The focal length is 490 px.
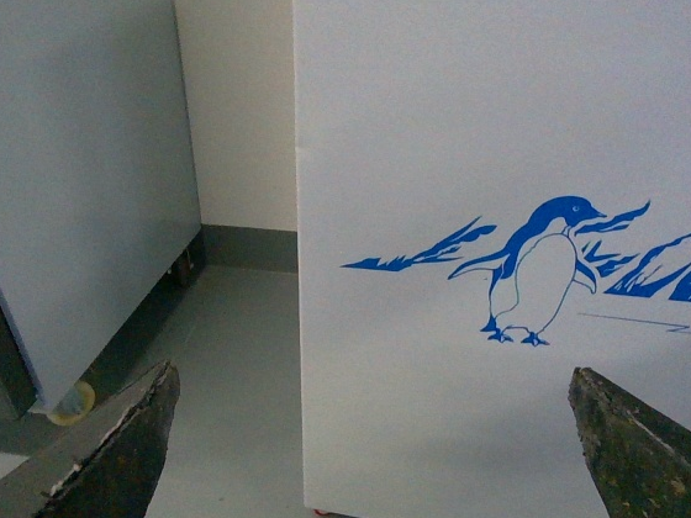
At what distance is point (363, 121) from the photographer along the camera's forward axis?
33.9 centimetres

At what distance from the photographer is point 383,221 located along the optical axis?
37.4 centimetres

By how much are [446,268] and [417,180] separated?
2.94 inches

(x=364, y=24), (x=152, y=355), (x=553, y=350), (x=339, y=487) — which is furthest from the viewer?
(x=152, y=355)

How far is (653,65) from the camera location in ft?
0.978

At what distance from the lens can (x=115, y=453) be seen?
0.237ft

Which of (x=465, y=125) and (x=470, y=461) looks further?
(x=470, y=461)

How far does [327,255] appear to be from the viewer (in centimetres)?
39.7

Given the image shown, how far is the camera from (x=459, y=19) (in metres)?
0.301

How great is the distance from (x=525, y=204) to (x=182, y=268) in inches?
31.15

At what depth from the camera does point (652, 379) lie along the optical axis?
40.4cm

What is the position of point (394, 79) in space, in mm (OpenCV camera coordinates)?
(31, -115, 322)

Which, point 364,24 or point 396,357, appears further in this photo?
point 396,357

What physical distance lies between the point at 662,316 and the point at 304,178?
0.947ft

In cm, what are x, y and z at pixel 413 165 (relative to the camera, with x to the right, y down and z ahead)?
(4.7, -6.5, 34.8)

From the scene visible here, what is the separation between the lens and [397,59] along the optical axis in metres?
0.316

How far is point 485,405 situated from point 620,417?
38.4cm
